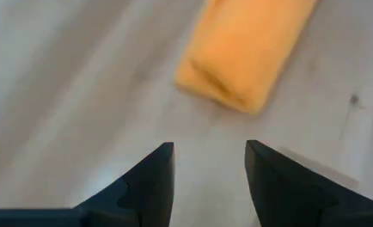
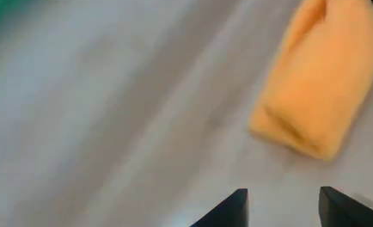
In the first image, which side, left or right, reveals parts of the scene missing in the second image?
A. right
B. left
A. right
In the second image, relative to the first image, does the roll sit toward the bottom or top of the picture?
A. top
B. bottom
B. bottom
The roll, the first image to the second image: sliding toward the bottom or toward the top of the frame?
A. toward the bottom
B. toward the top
A. toward the bottom
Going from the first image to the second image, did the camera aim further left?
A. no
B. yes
B. yes
